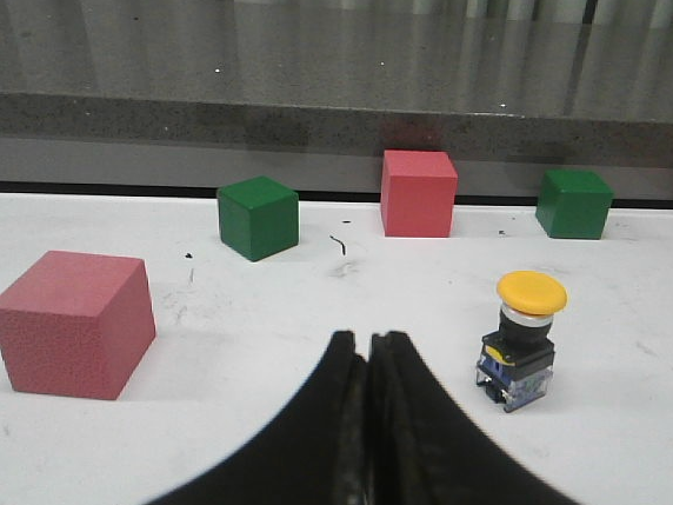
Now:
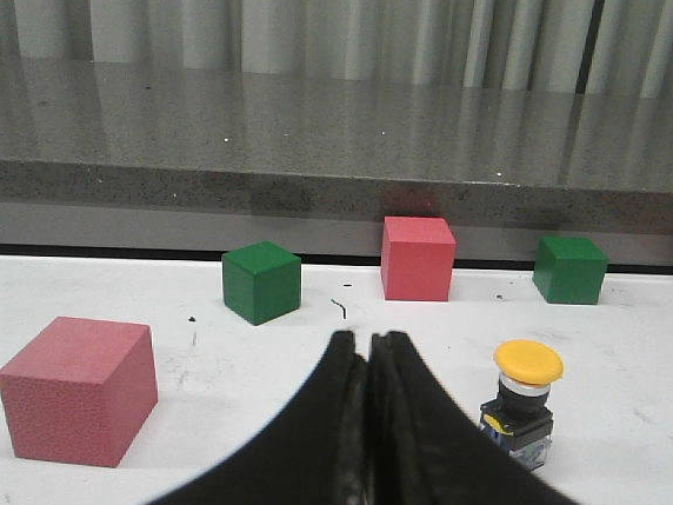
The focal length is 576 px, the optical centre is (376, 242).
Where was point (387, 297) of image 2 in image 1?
[387, 233]
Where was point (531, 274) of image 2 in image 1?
[533, 210]
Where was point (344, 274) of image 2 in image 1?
[342, 211]
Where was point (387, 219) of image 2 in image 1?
[387, 153]
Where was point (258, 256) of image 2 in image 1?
[254, 190]
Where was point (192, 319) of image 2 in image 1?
[188, 255]
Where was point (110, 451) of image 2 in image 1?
[108, 384]
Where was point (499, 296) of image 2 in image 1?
[501, 231]
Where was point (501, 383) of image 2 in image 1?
[503, 314]
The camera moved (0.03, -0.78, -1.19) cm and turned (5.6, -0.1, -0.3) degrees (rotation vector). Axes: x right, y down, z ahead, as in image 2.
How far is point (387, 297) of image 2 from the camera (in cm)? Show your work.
Same point in image 1: (387, 233)
Lens distortion: small
Without the rotation = (387, 233) rotated by (-5.6, 0.1, 0.3) degrees = (388, 289)
Disparity in y = 289 - 297 = -8 px, too small to triangulate
Depth by eye ≈ 52.8 cm
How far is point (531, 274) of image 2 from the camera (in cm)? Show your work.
Same point in image 1: (533, 210)
Lens distortion: small
Without the rotation = (533, 210) rotated by (-5.6, 0.1, 0.3) degrees = (534, 267)
Disparity in y = 267 - 274 = -7 px, too small to triangulate
Depth by eye ≈ 59.9 cm
